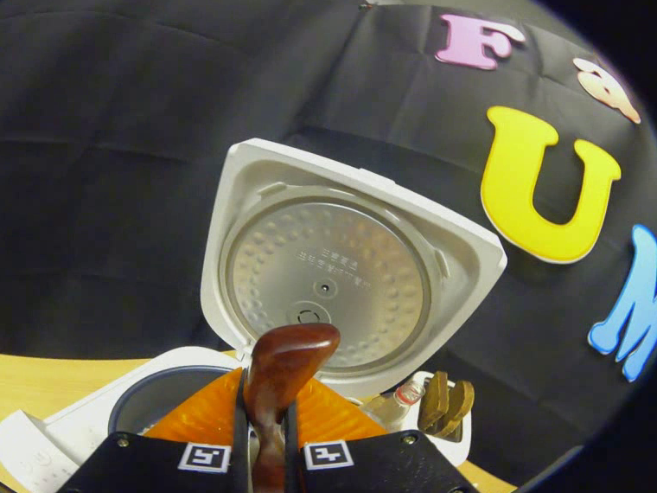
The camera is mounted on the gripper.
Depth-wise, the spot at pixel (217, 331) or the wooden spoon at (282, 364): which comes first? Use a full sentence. For the spot at pixel (217, 331) versus the wooden spoon at (282, 364), closer to the camera is the wooden spoon at (282, 364).
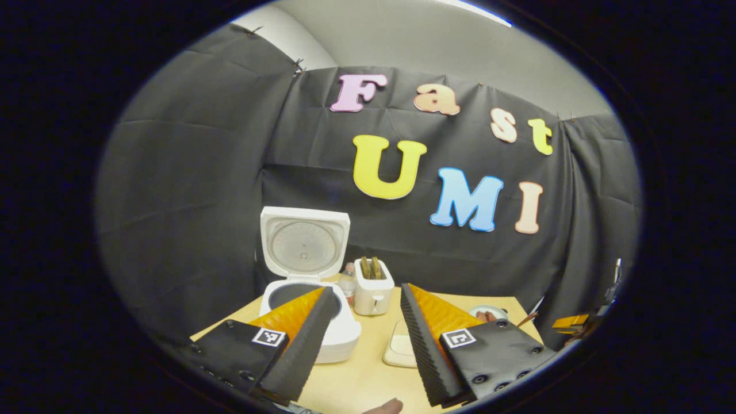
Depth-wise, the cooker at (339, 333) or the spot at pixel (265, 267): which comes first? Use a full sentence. For the cooker at (339, 333) versus the spot at pixel (265, 267), closer to the camera is the cooker at (339, 333).
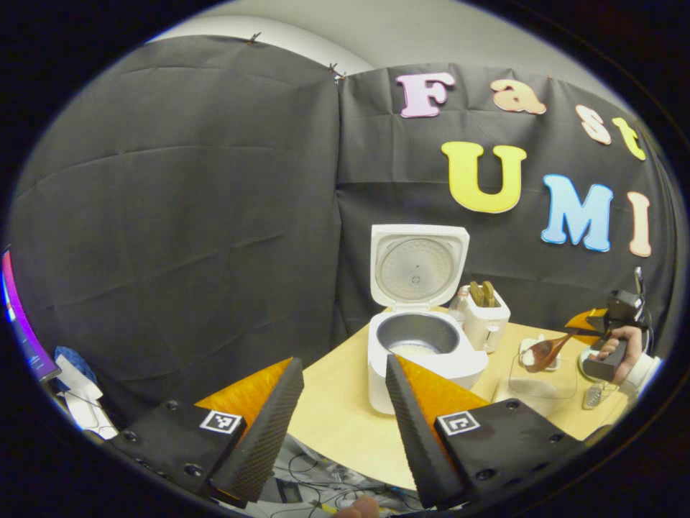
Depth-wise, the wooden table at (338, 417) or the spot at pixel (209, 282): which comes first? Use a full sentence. For the wooden table at (338, 417) versus the spot at pixel (209, 282), closer to the camera is the wooden table at (338, 417).
